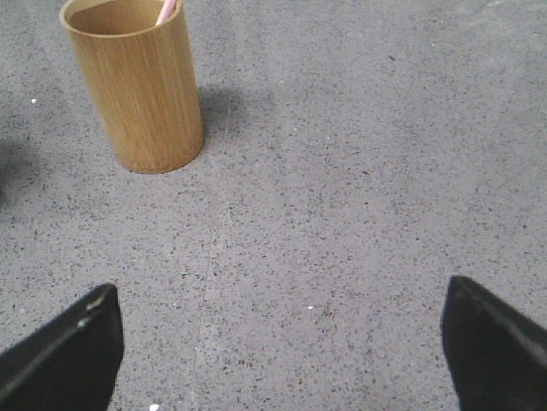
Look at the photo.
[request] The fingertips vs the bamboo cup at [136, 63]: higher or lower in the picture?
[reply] lower
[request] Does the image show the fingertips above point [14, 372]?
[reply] yes
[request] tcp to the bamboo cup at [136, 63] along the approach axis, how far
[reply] 23.6 cm
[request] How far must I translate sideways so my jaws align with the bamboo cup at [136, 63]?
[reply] 10.2 cm left
